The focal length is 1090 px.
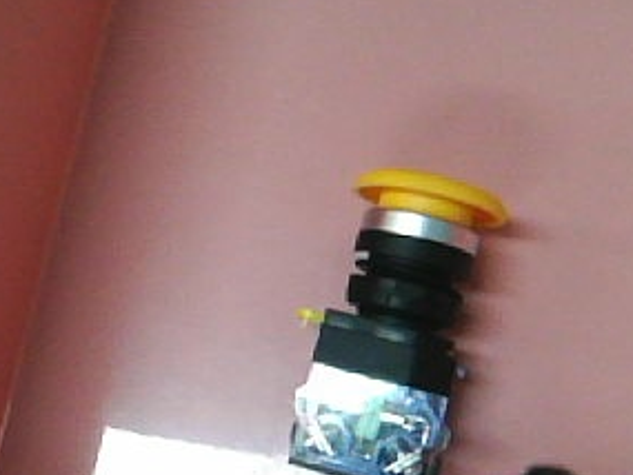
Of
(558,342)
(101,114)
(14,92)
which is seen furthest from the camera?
(101,114)

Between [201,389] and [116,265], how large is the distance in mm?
42

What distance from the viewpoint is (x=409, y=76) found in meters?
0.31

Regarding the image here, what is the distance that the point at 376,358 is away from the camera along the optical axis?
0.863 feet

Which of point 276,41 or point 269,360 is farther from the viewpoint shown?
point 276,41

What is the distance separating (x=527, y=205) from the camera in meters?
0.30

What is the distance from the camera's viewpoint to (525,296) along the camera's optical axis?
29.3 cm

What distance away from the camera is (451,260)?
0.27 m

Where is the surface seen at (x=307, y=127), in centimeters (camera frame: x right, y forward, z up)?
(-0.3, 30.8, 3.1)

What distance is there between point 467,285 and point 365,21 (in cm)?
8.1

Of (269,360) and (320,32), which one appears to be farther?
(320,32)

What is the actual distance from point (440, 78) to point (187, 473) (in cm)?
12.8

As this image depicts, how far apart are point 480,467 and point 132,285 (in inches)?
4.11

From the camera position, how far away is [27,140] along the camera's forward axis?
0.922 feet

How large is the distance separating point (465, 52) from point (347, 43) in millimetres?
33

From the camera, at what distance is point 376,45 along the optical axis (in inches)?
12.32

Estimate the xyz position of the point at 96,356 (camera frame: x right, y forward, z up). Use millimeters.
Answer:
(-60, 294, -33)

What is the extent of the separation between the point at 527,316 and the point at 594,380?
0.02 meters

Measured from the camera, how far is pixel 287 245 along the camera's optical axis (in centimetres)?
30.0

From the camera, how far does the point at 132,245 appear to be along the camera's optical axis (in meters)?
0.30

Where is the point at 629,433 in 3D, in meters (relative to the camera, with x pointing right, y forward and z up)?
(0.078, 0.282, -0.049)

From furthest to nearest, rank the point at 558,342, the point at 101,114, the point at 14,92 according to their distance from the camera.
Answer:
the point at 101,114 > the point at 558,342 > the point at 14,92

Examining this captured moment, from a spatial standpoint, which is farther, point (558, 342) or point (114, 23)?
point (114, 23)
